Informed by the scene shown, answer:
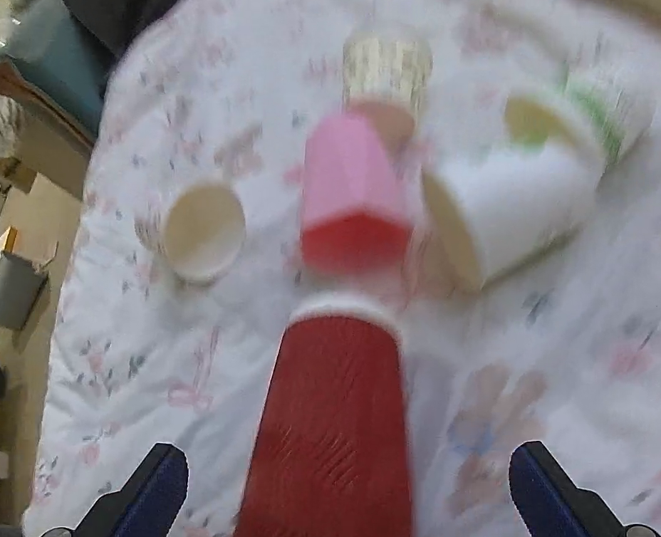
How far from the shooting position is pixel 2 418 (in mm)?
1249

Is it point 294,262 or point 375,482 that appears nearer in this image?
point 375,482

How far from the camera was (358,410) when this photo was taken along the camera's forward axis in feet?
0.572

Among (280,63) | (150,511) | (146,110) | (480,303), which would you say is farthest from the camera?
(146,110)

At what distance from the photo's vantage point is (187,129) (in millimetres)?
441

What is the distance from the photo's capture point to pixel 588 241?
0.224m

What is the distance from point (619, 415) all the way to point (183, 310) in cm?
30.0

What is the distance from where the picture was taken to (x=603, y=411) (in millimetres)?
181

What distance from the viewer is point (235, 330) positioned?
0.299 metres

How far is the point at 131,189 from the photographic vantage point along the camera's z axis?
16.69 inches

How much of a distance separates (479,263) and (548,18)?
27.2 centimetres

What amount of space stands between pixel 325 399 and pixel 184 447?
0.476ft

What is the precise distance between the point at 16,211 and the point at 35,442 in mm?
1424

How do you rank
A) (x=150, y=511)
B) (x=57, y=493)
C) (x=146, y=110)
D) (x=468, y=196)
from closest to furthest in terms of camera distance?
(x=150, y=511) < (x=468, y=196) < (x=57, y=493) < (x=146, y=110)

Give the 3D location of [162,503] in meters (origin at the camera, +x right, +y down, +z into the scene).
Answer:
(-0.043, 0.057, 0.092)

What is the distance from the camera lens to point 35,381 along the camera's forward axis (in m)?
1.215

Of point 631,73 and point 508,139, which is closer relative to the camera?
point 631,73

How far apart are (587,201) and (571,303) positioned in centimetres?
5.7

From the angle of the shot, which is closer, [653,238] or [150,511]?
[150,511]

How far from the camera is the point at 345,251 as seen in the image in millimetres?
256

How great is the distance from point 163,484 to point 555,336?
0.655ft

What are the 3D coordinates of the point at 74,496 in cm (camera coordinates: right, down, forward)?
(-20.5, 17.0, 26.8)

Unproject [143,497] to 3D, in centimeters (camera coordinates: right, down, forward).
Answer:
(-4.3, 5.0, 8.3)
